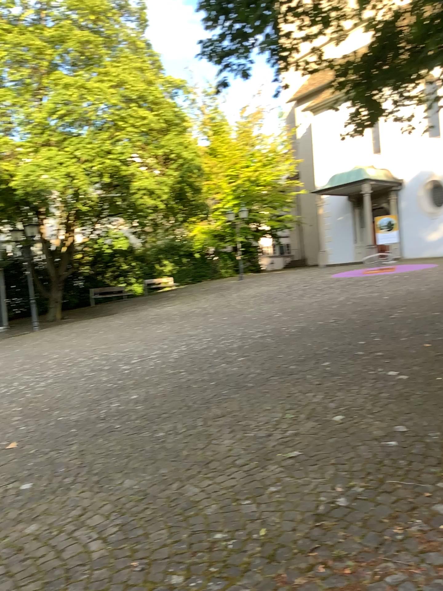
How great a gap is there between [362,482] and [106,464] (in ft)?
6.13

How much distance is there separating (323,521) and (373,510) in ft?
0.88

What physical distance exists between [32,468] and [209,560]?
6.76 ft

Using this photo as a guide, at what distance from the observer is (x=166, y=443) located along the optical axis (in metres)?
3.85

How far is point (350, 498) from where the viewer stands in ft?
8.51

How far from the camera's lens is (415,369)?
4.92 metres

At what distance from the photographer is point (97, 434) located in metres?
4.29

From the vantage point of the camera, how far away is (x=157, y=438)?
3979 millimetres

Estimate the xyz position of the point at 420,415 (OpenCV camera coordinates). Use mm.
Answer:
(1485, 942, 3652)

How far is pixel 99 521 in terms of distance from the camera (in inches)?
110

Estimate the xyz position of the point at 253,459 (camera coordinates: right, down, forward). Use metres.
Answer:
(0.22, 1.15, 3.30)

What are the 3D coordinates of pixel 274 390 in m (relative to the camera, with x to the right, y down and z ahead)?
(0.54, 1.00, 4.85)

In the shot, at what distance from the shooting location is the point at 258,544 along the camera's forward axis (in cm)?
231

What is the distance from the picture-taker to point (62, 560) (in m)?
2.46

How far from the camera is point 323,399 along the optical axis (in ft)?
14.3
